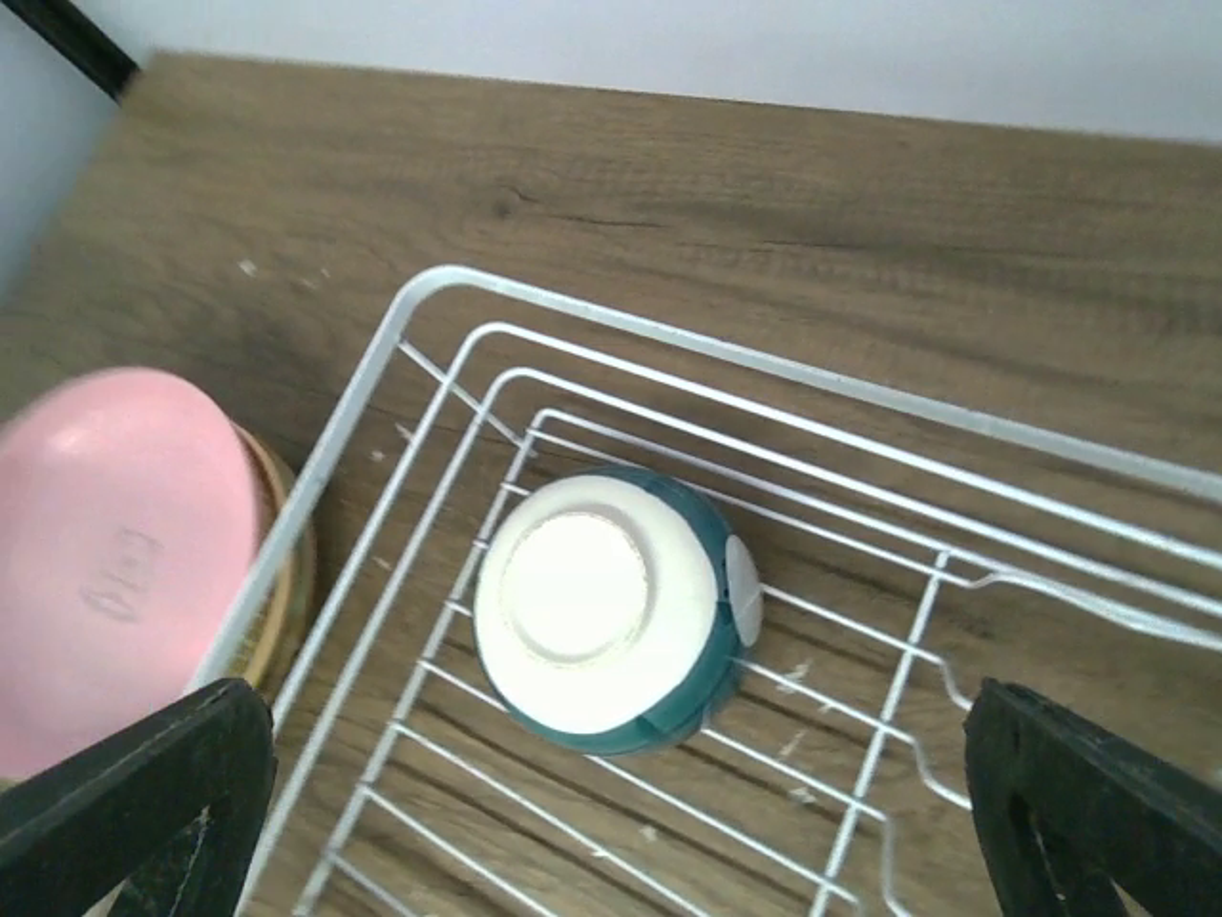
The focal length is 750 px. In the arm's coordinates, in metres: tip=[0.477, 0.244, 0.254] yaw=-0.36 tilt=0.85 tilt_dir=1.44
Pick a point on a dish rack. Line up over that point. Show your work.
Dish rack: pixel (816, 505)
Going straight down, the gripper lands at: (754, 749)
Offset right in the image ≈ 0.033 m
Offset up in the image ≈ 0.101 m
Image right, in the arm's axes = (cos(yaw), sin(yaw)) = (cos(-0.36), sin(-0.36)) = (0.936, -0.352)
Image up, in the arm's axes = (-sin(yaw), cos(yaw)) = (0.352, 0.936)
Move = offset right * image right + offset up * image up = 0.033 * (0.936, -0.352) + 0.101 * (0.352, 0.936) = (0.066, 0.083) m
New position = tip + move = (0.477, 0.244) + (0.066, 0.083) = (0.543, 0.327) m
Distance to move = sqrt(0.066^2 + 0.083^2) = 0.106 m
Lined up to begin with (within 0.02 m)? 0.106 >= 0.02, so no
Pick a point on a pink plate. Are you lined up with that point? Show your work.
Pink plate: pixel (128, 505)
Going straight down, the gripper lands at: (754, 749)
Offset right in the image ≈ -0.312 m
Offset up in the image ≈ 0.116 m
Image right, in the arm's axes = (cos(yaw), sin(yaw)) = (cos(-0.36), sin(-0.36)) = (0.936, -0.352)
Image up, in the arm's axes = (-sin(yaw), cos(yaw)) = (0.352, 0.936)
Move = offset right * image right + offset up * image up = -0.312 * (0.936, -0.352) + 0.116 * (0.352, 0.936) = (-0.251, 0.218) m
New position = tip + move = (0.477, 0.244) + (-0.251, 0.218) = (0.226, 0.462) m
Distance to move = sqrt((-0.251)^2 + 0.218^2) = 0.332 m
Lined up (within 0.02 m)? 0.332 >= 0.02, so no
